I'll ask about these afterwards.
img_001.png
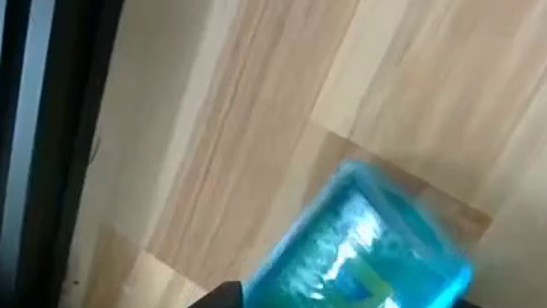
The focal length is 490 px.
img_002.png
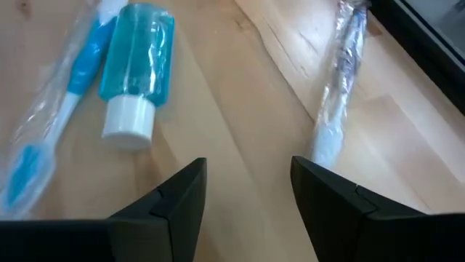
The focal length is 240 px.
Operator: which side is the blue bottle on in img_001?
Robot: Right.
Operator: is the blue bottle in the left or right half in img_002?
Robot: Left.
